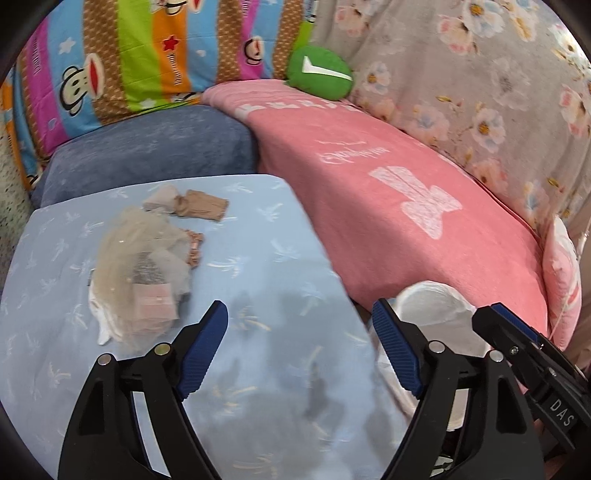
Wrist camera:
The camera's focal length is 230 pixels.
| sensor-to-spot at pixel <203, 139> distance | 59 centimeters |
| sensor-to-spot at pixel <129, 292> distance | 19 centimeters |
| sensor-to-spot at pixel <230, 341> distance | 24 centimeters |
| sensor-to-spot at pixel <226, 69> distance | 74 centimeters |
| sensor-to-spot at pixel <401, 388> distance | 21 centimeters |
